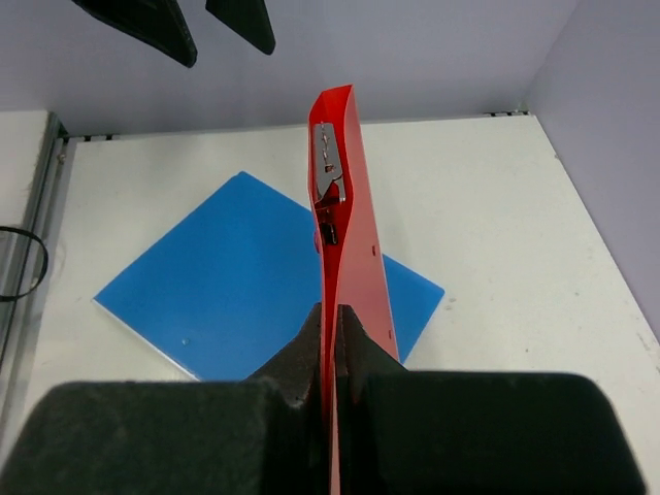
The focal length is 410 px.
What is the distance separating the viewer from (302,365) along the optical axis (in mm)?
88

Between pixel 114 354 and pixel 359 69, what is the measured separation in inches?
18.94

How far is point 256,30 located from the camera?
1.082 ft

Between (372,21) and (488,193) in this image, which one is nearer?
(372,21)

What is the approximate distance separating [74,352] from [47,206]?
7.96 inches

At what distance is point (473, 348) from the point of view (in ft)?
1.491

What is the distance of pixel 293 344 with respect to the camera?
10.2cm

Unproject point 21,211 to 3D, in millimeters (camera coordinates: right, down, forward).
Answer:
(-378, -46, 483)

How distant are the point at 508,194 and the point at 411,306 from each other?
0.233 metres

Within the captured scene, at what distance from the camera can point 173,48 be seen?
0.261 m

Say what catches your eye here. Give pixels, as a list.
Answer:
- red folder (339,195)

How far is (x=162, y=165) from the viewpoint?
0.549 metres

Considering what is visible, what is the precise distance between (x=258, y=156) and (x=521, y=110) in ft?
1.479

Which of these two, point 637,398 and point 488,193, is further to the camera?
point 488,193

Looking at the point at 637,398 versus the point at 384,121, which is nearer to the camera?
the point at 637,398

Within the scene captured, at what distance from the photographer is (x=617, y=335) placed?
0.475m

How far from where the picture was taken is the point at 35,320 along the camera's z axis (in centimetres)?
43.4

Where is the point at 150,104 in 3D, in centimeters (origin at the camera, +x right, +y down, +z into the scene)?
(-26.5, -20.8, 57.6)
